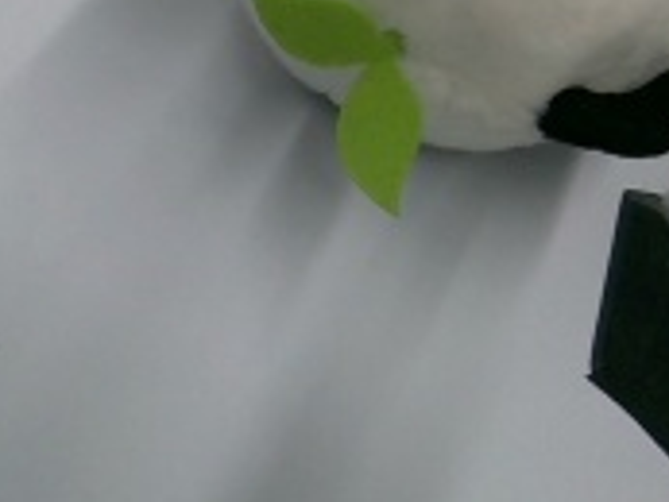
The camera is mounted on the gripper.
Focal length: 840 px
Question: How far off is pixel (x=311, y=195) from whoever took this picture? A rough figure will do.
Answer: It's 0.22 m away.

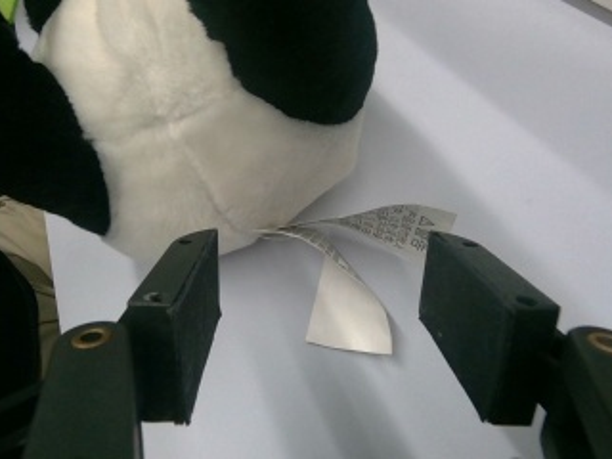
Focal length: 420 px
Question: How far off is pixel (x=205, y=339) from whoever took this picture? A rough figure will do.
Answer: It's 0.09 m away.

